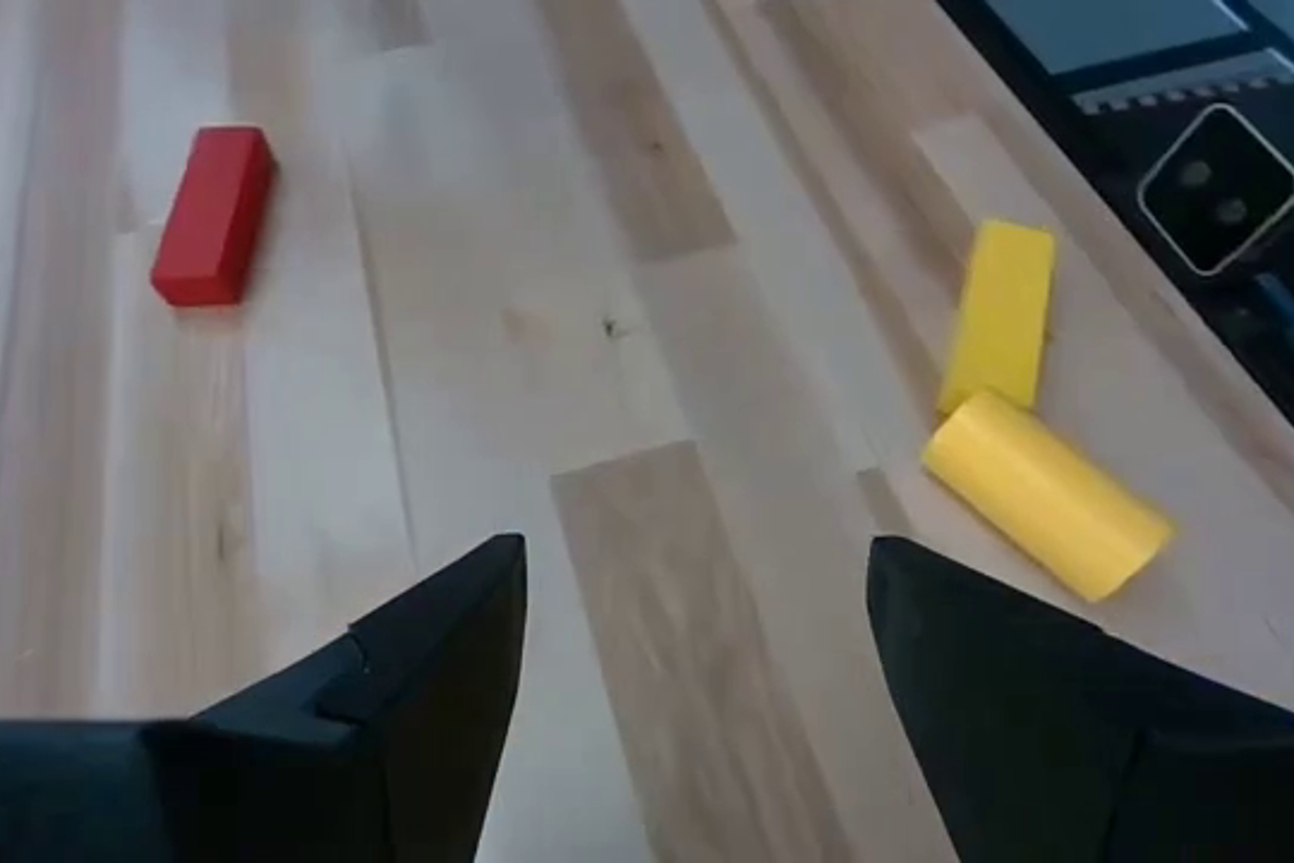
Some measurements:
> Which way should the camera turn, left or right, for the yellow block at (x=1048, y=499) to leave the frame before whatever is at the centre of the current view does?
left
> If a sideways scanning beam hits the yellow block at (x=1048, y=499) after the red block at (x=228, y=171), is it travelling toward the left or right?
right
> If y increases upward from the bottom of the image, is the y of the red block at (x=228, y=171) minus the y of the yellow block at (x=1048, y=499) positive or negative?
positive
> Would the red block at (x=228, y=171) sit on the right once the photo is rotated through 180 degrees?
yes
